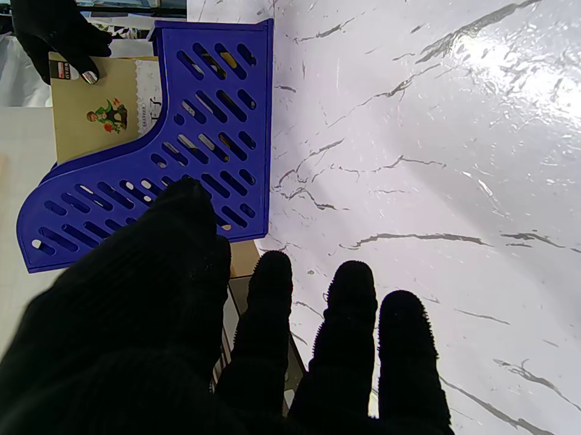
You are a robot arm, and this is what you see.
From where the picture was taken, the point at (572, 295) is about 15 cm away.
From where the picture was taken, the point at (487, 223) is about 18 cm away.
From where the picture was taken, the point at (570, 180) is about 14 cm away.
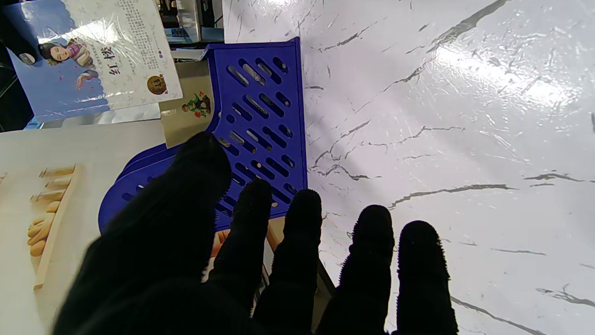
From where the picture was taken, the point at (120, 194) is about 35 cm away.
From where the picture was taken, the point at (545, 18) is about 14 cm away.
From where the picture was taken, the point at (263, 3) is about 50 cm away.
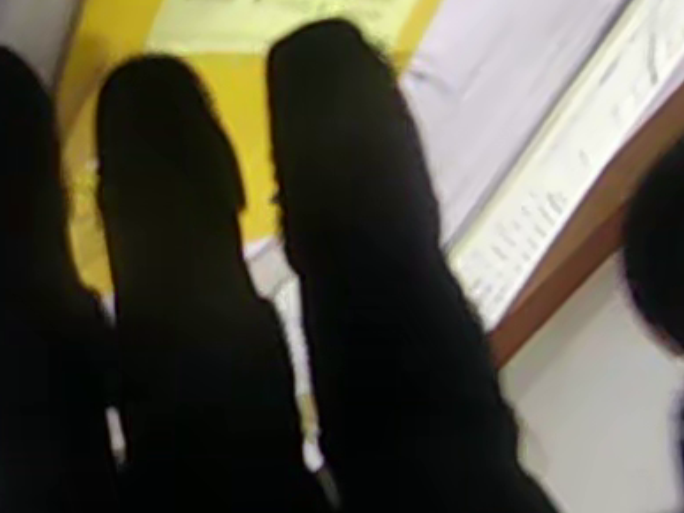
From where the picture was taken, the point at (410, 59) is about 26 cm away.
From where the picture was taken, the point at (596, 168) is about 55 cm away.
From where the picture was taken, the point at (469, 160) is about 35 cm away.
